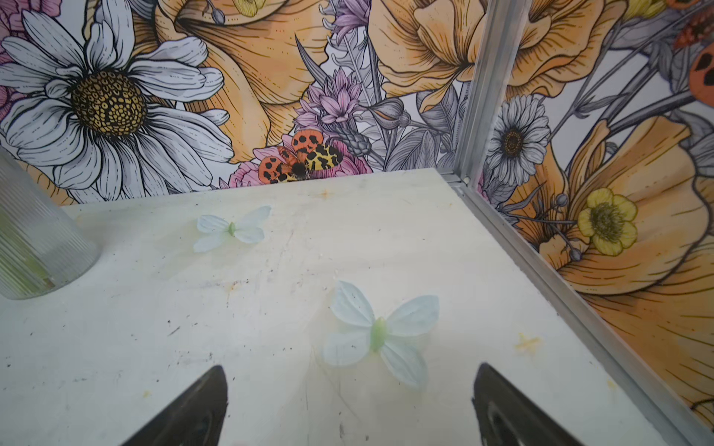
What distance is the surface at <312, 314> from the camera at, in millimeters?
That's 235 mm.

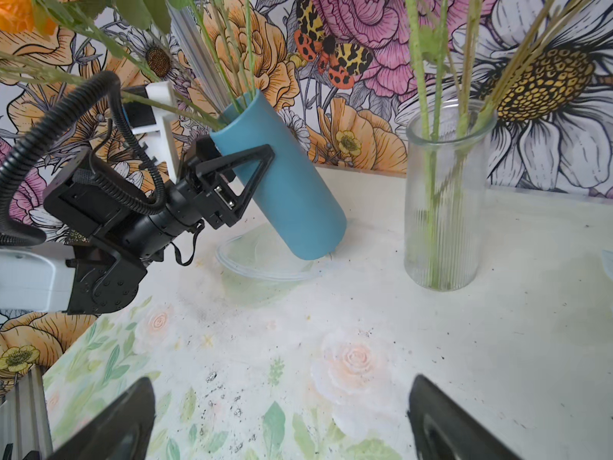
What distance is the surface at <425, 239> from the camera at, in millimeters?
That's 324 mm.

